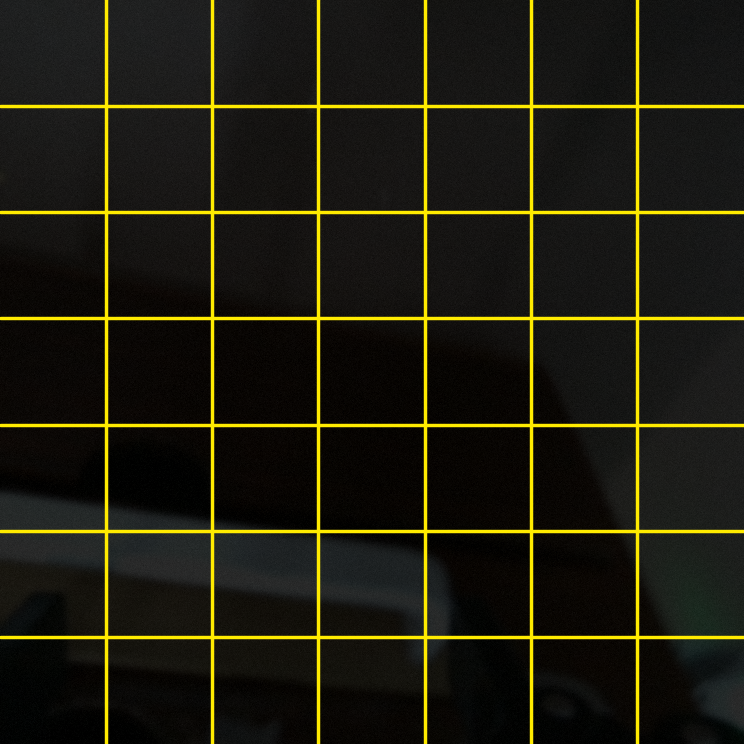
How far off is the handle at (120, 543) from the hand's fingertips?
4.2 cm
